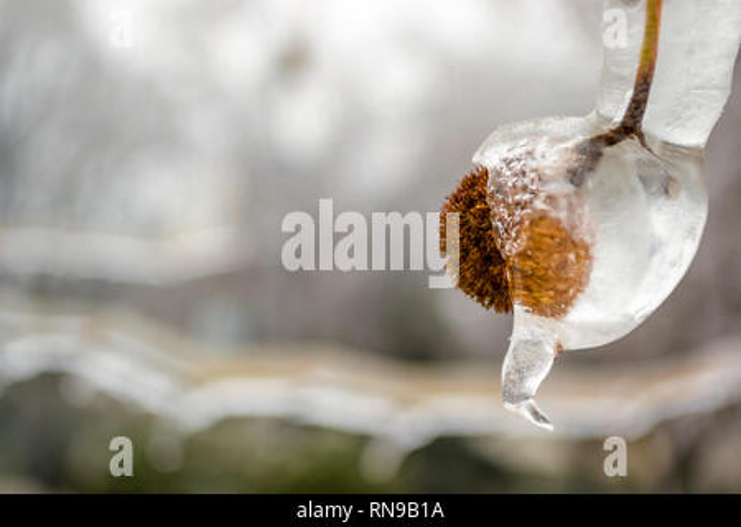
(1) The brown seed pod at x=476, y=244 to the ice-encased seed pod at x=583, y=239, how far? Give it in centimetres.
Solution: 2.5 centimeters.
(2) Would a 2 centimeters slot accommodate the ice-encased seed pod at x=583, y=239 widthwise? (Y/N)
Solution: N.
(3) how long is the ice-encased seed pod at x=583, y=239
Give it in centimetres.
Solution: 5.1 centimeters.
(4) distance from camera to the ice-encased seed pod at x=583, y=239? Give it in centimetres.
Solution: 19.1 centimeters.
